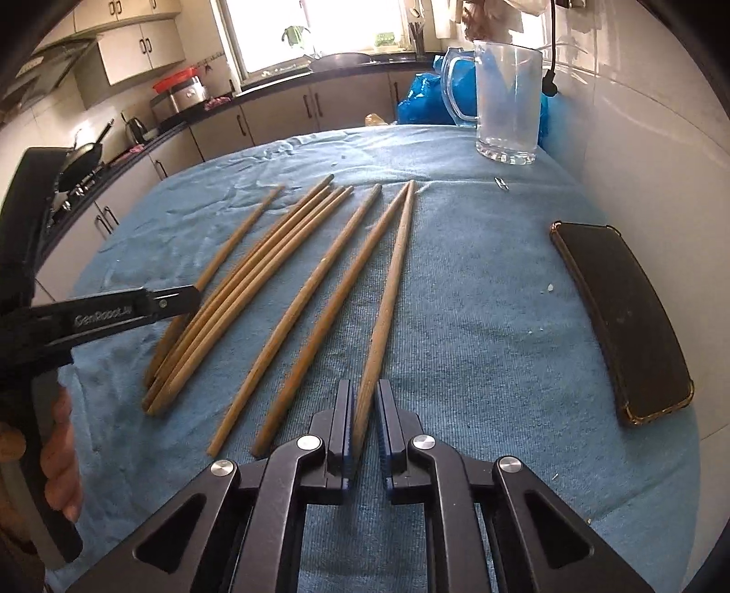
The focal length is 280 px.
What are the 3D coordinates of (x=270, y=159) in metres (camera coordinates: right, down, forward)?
(-0.127, -0.220, 0.339)

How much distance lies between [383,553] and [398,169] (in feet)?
1.010

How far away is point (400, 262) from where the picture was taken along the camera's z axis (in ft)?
0.574

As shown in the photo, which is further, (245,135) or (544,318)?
(245,135)

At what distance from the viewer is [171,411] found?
0.134 metres

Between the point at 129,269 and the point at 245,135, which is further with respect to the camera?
the point at 245,135

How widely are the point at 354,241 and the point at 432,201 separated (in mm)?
80

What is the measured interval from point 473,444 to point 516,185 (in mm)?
241

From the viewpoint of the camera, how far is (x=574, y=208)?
0.195m

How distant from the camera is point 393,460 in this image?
0.075 m

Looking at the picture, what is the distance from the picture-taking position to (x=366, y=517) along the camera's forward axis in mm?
95

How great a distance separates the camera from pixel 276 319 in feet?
0.539

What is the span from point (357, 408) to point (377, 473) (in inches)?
1.24

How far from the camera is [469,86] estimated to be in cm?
37.0

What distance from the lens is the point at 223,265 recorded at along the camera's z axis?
0.674 feet

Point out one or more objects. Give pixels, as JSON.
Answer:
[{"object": "black phone", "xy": [625, 319]}, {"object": "clear glass mug", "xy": [507, 98]}]

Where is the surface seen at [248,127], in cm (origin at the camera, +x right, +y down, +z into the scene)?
(-57.1, -96.1, 111.4)
